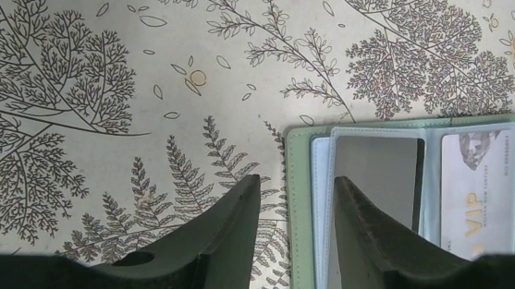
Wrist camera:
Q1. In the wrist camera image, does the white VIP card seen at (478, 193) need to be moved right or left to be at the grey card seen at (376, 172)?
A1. Left

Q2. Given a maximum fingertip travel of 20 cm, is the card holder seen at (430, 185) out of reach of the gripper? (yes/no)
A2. No

